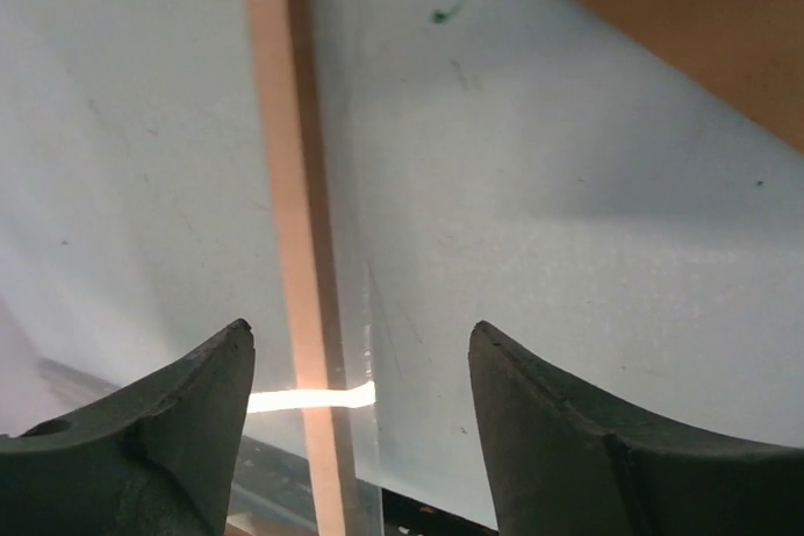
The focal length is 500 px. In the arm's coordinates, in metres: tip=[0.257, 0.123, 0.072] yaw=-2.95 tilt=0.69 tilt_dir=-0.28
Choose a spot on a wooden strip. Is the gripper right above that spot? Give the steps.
Wooden strip: pixel (299, 136)
Spot straight below the gripper: (457, 241)
Gap right in the picture ≈ -0.047 m
Gap up in the picture ≈ 0.041 m
Picture right, in the arm's axes = (cos(yaw), sin(yaw)) = (cos(-2.95), sin(-2.95)) = (-0.982, -0.190)
Picture up, in the arm's axes = (-sin(yaw), cos(yaw)) = (0.190, -0.982)
Move = gap right * picture right + gap up * picture up = -0.047 * (-0.982, -0.190) + 0.041 * (0.190, -0.982) = (0.054, -0.031) m
New position = tip + move = (0.257, 0.123) + (0.054, -0.031) = (0.311, 0.092) m
Length of the move = sqrt(0.054^2 + (-0.031)^2) = 0.062 m
Lined up (within 0.02 m)? 0.062 >= 0.02, so no
